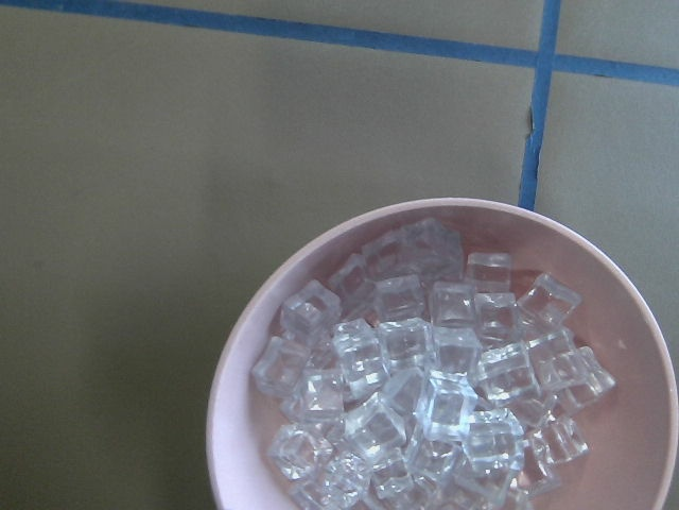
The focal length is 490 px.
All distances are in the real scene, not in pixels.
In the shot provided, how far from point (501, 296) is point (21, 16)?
31.6cm

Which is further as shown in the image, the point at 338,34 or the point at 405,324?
the point at 338,34

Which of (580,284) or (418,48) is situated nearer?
(580,284)

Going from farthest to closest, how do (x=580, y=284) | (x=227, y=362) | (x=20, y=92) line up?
(x=20, y=92)
(x=580, y=284)
(x=227, y=362)

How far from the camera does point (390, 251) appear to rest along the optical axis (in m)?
0.246

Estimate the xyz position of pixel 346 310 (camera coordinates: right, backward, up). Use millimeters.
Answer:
(3, -258, -30)

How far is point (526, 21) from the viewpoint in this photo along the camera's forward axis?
29.7 cm

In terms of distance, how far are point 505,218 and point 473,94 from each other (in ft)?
0.394

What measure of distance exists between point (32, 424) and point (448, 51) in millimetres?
341

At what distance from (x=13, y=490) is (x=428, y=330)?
0.276 metres

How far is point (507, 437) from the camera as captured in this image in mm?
235

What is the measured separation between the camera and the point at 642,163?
0.996ft

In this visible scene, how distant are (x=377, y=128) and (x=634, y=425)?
0.206 m

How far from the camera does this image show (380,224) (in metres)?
0.218

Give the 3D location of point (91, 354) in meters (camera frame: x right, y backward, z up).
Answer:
(-0.152, -0.299, -0.062)

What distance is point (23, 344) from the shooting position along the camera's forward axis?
298 millimetres

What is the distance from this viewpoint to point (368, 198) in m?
0.299

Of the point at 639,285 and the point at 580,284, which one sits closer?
the point at 580,284

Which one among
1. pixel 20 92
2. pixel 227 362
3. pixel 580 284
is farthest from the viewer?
pixel 20 92

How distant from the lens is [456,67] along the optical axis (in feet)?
0.973

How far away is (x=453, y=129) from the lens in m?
0.298

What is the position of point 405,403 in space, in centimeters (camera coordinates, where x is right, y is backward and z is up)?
(3.2, -24.1, -7.4)

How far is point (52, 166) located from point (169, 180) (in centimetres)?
6.9
